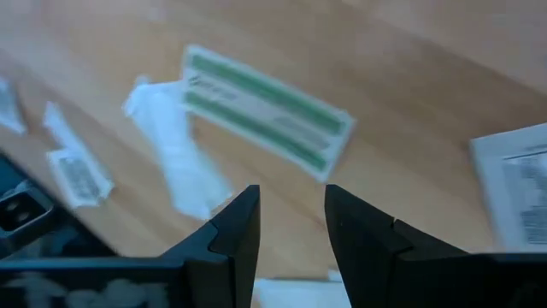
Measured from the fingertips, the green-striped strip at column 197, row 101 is eight centimetres away.
